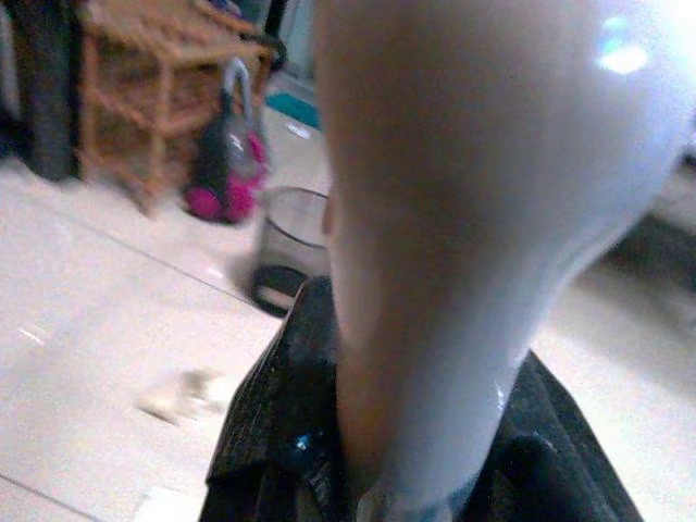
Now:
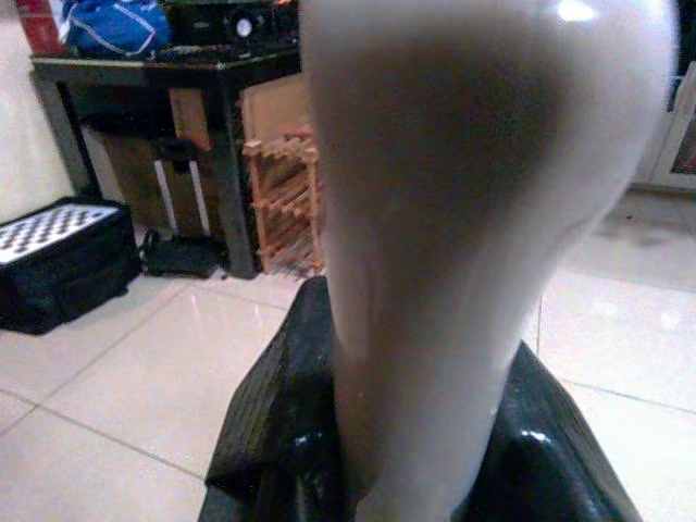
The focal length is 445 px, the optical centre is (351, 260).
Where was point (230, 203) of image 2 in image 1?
[47, 80]
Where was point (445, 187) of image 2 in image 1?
on the gripper
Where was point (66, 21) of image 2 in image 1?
out of view
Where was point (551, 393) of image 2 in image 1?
on the gripper
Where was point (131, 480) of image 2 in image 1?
out of view
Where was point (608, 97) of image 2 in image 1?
moved
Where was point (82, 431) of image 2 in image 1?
out of view
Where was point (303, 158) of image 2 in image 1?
[158, 53]
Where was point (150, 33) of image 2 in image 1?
out of view
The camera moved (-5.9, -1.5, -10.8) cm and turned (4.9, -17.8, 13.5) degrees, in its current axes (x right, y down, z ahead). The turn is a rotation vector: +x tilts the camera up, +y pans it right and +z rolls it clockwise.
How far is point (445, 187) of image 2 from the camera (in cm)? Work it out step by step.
In image 1: it moves with the camera, so can't triangulate
Depth ≈ 4.8 cm
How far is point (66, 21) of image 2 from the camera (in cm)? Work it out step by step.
In image 1: out of view, so can't triangulate
Depth ≈ 122.1 cm
